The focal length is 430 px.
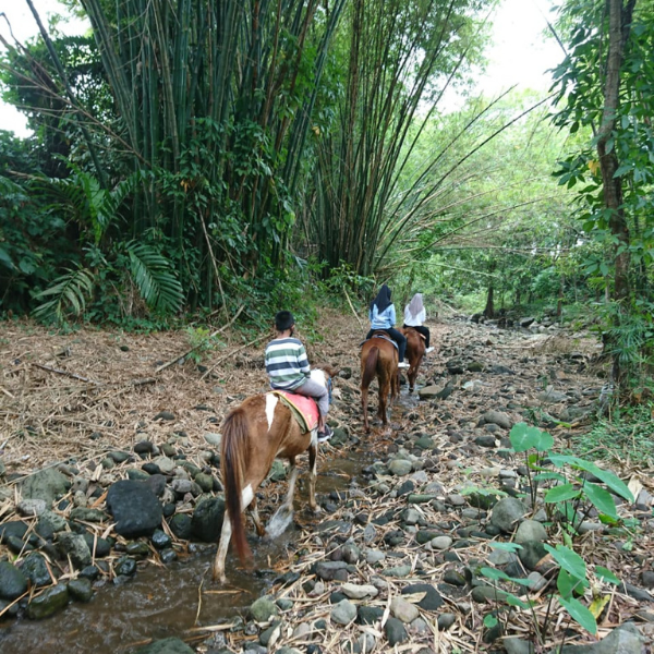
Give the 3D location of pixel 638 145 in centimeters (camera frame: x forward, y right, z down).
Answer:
(307, 224, -131)

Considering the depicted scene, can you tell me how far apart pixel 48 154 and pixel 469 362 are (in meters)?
6.82

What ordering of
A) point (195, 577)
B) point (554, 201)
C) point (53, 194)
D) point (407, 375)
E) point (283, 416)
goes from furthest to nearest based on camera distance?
point (554, 201), point (407, 375), point (53, 194), point (283, 416), point (195, 577)

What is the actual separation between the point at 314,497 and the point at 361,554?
755mm

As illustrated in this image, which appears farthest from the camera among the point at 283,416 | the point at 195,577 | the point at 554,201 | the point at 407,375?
the point at 554,201

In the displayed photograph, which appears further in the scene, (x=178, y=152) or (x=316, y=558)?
(x=178, y=152)

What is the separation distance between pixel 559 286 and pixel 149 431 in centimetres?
1206

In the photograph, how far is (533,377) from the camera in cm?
577

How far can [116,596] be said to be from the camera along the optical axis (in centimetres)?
203

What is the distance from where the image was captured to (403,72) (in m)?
7.31

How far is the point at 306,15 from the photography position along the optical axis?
4.88 metres

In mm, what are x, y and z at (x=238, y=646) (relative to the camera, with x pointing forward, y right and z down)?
(1745, -364, 1311)

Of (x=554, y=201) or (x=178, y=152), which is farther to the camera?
(x=554, y=201)

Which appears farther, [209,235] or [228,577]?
[209,235]

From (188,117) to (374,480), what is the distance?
4.19 meters

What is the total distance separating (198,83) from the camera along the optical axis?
15.7 feet

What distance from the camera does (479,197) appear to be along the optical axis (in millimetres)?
10469

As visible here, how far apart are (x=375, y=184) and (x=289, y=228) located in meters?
2.60

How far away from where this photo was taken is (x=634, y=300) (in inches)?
126

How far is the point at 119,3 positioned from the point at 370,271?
5.87m

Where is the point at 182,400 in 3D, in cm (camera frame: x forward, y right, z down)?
(373, -126, 64)

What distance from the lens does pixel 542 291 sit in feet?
43.8

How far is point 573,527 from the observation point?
6.72ft
